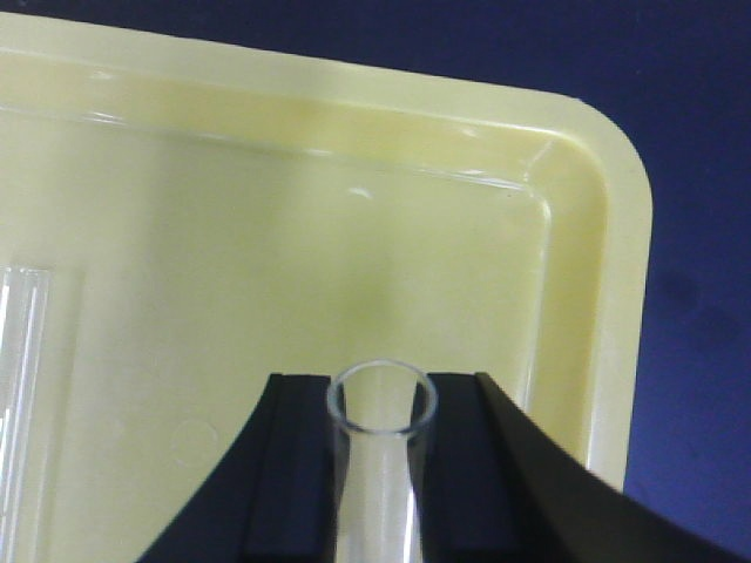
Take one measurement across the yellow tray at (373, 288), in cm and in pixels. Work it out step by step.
Real span ≈ 20.0 cm
Opposite edges: (51, 288), (642, 288)
Span in pixels = 642 - 51 = 591 px
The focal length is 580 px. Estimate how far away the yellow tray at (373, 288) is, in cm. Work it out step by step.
Distance from the camera = focal length × real span / span in pixels = 580 × 20.0 / 591 = 19.6 cm
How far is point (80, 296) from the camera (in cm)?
20.9
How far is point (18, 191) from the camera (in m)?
0.212
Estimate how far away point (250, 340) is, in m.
0.207
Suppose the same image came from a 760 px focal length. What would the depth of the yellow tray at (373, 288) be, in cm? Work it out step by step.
Distance from the camera = focal length × real span / span in pixels = 760 × 20.0 / 591 = 25.7 cm
